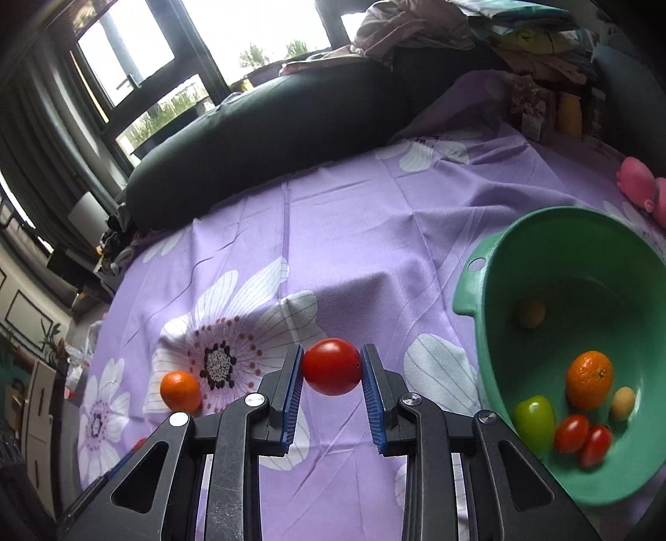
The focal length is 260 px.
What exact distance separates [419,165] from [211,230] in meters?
0.378

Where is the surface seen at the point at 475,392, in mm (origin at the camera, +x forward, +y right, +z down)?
(143, 97, 72)

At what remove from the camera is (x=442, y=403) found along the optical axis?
0.135m

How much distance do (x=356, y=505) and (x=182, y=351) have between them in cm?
23.7

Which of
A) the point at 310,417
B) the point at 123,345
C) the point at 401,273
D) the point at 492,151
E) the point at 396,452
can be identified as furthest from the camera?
the point at 123,345

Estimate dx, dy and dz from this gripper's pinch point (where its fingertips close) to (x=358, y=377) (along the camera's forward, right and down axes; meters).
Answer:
(-0.018, 0.011, 0.005)

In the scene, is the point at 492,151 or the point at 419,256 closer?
the point at 419,256

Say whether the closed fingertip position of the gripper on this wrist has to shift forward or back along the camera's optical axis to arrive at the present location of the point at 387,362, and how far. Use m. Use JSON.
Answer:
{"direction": "forward", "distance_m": 0.052}

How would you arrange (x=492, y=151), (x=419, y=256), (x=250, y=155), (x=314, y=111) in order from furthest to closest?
(x=250, y=155) > (x=314, y=111) > (x=492, y=151) > (x=419, y=256)

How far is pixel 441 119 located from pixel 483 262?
424mm

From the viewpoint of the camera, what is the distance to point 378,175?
366 millimetres

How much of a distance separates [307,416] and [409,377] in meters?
0.091

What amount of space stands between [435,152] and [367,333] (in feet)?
0.983

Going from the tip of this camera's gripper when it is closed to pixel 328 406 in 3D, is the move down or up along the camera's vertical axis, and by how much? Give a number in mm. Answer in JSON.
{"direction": "down", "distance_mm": 61}

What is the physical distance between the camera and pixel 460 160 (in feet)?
1.055

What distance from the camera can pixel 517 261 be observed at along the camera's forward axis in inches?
5.89

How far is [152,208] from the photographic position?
0.528 m

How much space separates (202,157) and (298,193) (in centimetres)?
27.5

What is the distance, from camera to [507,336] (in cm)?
16.5

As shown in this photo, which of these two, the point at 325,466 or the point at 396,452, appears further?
the point at 325,466

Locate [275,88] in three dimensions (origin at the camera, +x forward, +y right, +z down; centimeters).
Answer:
(42.1, -12.1, -42.1)

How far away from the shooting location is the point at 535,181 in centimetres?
25.3

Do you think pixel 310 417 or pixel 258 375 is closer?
pixel 310 417

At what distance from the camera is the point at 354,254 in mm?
274

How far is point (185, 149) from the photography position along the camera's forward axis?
46.4cm

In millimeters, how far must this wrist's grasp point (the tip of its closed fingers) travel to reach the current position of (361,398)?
79

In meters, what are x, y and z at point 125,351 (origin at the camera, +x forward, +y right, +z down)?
(0.316, -0.346, 0.111)
